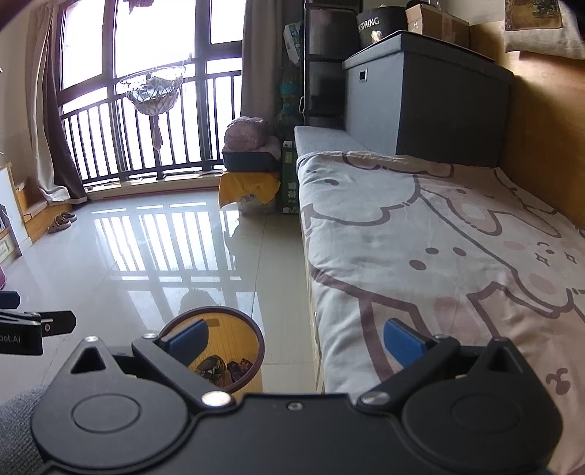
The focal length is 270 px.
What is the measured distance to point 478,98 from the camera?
0.506 meters

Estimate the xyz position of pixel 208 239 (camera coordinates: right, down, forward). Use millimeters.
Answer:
(-479, -78, 1387)

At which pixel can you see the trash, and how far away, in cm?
(211, 367), 62.6 cm

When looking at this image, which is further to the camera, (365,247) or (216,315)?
(216,315)

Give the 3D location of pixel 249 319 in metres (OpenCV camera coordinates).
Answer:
(-0.107, 0.144, 0.582)

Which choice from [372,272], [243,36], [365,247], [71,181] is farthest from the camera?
[71,181]

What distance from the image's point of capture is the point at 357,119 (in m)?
0.930

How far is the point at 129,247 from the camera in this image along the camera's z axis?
1.315m

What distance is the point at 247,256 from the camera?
4.095 ft

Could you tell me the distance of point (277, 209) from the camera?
1.615 metres

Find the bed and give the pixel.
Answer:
[439, 238]

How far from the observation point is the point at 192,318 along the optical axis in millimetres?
600

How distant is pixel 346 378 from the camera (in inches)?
6.85

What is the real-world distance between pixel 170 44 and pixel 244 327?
213.6 centimetres

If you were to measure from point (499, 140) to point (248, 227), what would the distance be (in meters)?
1.269

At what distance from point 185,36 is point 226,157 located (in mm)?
1192

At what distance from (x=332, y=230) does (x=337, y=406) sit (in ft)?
0.954

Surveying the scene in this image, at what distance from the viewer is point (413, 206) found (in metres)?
0.415

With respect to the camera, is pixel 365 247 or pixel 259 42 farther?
pixel 259 42
